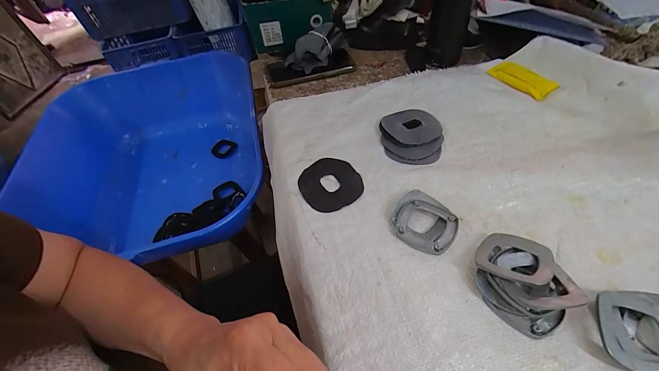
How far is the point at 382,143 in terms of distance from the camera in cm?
41.6

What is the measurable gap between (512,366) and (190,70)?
952 mm

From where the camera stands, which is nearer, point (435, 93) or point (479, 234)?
point (479, 234)

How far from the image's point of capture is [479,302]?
275 mm

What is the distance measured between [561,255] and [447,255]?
0.376ft

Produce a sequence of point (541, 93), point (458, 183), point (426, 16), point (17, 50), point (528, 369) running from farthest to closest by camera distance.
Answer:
1. point (17, 50)
2. point (426, 16)
3. point (541, 93)
4. point (458, 183)
5. point (528, 369)

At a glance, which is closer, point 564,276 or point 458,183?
point 564,276

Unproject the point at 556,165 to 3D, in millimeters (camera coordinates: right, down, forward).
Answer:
(282, -25, 360)

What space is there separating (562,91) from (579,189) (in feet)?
0.707

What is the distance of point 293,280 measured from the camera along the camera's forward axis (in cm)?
34.4

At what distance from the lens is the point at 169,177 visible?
2.534ft

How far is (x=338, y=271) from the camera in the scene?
0.304 metres

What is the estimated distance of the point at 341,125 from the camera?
1.484 feet

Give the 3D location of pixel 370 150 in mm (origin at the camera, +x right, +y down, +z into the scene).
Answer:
(58, -49, 411)

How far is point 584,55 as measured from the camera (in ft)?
1.474

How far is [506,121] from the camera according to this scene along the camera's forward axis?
0.434 meters

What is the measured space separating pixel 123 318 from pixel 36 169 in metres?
0.754

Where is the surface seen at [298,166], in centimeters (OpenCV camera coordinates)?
(-4.2, -2.6, 39.9)

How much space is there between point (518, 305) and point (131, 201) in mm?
853

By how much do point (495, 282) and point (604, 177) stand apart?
0.207 meters

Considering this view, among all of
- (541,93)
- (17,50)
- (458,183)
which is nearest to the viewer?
(458,183)

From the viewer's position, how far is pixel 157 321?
226 millimetres

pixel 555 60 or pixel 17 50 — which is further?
pixel 17 50
